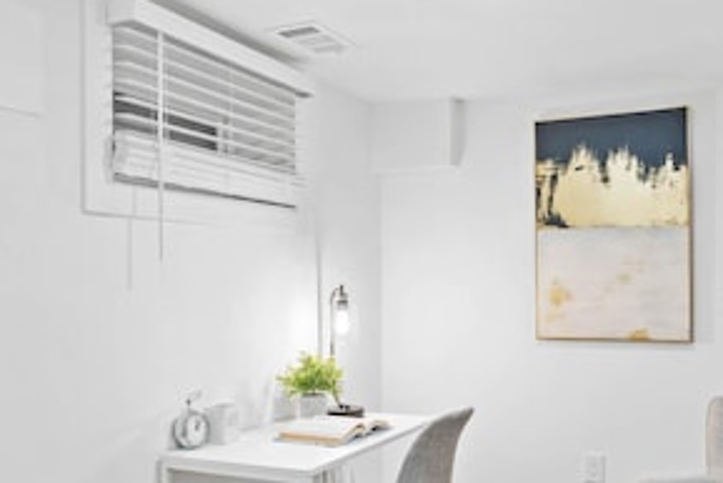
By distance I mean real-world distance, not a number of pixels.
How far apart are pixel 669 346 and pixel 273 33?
202 cm

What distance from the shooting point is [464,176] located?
3742 millimetres

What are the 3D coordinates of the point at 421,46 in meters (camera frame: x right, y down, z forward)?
(0.22, -0.70, 2.93)

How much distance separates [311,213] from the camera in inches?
132

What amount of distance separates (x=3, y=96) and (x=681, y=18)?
79.7 inches

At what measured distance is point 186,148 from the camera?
2.56 m

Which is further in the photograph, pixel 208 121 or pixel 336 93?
pixel 336 93

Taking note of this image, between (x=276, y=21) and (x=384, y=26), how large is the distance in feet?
1.16

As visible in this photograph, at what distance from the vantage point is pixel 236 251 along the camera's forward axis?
2876mm

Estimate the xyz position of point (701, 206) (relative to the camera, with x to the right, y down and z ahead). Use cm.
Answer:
(142, -14, 324)

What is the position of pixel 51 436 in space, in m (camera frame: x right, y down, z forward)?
(-0.81, 0.52, 2.13)

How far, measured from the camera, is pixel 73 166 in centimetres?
224

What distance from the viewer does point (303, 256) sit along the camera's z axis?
129 inches

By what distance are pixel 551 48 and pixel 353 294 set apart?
138 centimetres

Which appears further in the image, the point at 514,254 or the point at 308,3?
the point at 514,254

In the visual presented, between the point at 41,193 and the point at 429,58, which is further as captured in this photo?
the point at 429,58

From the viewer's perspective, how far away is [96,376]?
2273mm

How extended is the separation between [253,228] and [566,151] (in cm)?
146

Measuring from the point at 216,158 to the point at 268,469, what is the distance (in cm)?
104

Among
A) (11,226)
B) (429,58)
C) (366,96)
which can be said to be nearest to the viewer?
(11,226)

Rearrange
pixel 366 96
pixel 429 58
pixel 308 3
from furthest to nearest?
pixel 366 96 → pixel 429 58 → pixel 308 3

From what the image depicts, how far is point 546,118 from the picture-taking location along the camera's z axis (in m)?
3.56

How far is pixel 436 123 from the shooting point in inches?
146
